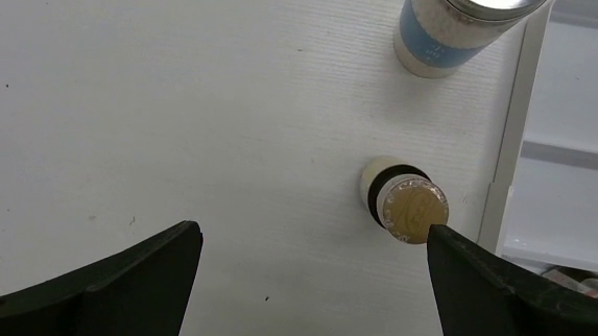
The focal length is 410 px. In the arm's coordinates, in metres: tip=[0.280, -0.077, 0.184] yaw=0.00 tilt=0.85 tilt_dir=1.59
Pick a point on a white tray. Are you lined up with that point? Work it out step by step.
White tray: at (578, 197)
Spot straight below the gripper: (324, 200)
Error right in the image ~ 0.193 m
Error up in the image ~ 0.004 m
Image right, in the arm's axes = (cos(yaw), sin(yaw)) = (cos(0.00), sin(0.00)) = (1.000, 0.000)
Image up, in the arm's axes = (-sin(yaw), cos(yaw)) = (0.000, 1.000)
Move = error right * image right + error up * image up = 0.193 * (1.000, 0.000) + 0.004 * (0.000, 1.000) = (0.193, 0.004) m
Goal = tip + move = (0.280, -0.077) + (0.193, 0.004) = (0.473, -0.073) m
Distance to move = sqrt(0.193**2 + 0.004**2) = 0.193 m
Lined up (within 0.02 m)? 0.193 >= 0.02, so no
